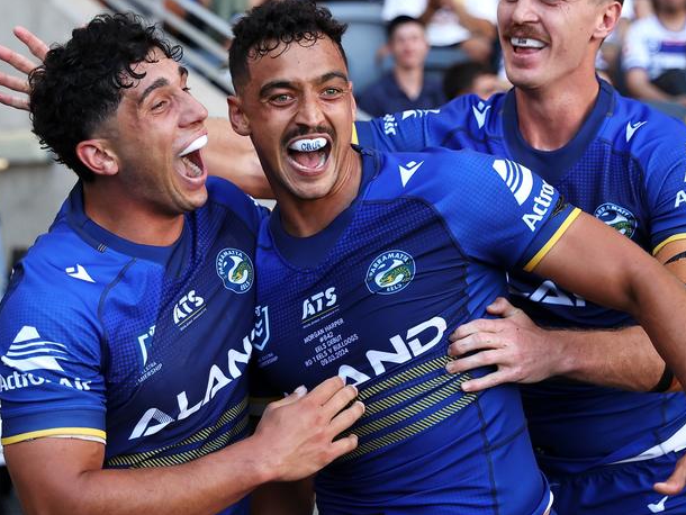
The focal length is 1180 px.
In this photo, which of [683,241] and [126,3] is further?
[126,3]

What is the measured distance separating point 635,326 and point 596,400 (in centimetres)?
32

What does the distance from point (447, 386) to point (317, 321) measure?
41cm

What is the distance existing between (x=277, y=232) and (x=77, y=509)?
1032 mm

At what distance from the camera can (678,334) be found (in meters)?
3.13

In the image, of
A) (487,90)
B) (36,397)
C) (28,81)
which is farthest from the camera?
(487,90)

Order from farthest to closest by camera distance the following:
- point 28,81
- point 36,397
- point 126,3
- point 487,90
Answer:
1. point 126,3
2. point 487,90
3. point 28,81
4. point 36,397

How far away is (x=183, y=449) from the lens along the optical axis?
11.2 ft

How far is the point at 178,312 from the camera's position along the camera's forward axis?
3.39 meters

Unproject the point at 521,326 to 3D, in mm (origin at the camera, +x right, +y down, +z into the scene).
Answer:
(515, 200, 3418)

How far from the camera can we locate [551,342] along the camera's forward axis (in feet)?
11.4

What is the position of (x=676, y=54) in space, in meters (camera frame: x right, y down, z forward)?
(2.39, -1.45, 8.47)

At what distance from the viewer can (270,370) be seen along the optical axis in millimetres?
3515

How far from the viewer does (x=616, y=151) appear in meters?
3.69

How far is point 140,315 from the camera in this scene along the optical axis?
332 cm

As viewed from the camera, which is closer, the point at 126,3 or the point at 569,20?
the point at 569,20

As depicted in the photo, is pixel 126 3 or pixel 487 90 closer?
pixel 487 90

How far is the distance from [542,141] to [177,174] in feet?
3.99

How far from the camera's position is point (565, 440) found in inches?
155

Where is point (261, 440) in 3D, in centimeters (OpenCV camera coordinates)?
(-22, 49, 319)

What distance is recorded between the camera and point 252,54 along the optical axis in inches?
139

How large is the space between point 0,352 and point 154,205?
639 mm

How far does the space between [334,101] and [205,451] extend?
1.09m
